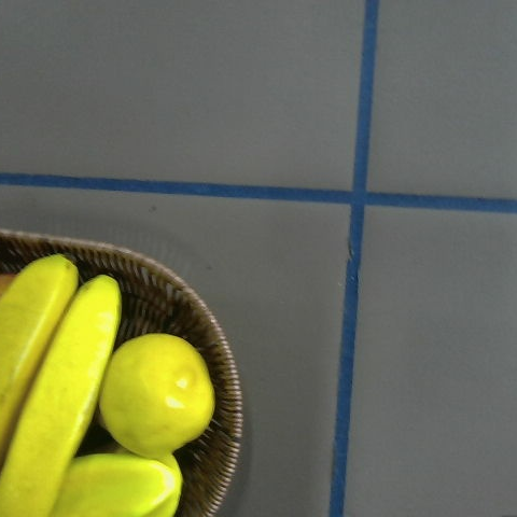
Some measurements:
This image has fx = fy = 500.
If the picture were rotated 90 degrees to the right, would the round yellow fruit @ (157, 390) sit below or above the yellow-green ridged fruit @ (59, 408)?
Options: below | above
Answer: below
Which half of the frame is the worse place to drop a tool that must not touch the yellow-green ridged fruit @ (59, 408), right or left?
Options: left | right
Answer: left
If the round yellow fruit @ (157, 390) slid sideways at a constant speed, which way, left or right, would get it out of the photo later?
Options: right | left
Answer: right
